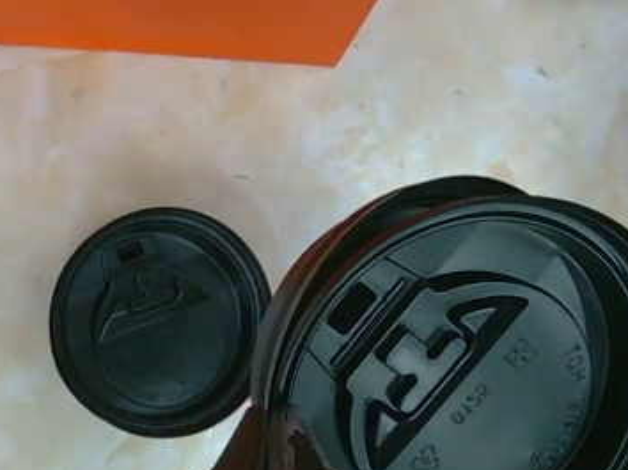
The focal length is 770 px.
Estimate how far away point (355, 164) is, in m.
0.364
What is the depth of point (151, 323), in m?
0.307
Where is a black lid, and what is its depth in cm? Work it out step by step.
Location: (162, 288)
Edges: (128, 432), (181, 209)
Size in pixels = sqrt((181 - 128)^2 + (432 - 209)^2) = 229 px
Physical size ≈ 9.2 cm
Distance from the camera = focal length * physical size / size in pixels = 770 * 9.2 / 229 = 30.9 cm
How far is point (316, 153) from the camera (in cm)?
36.2
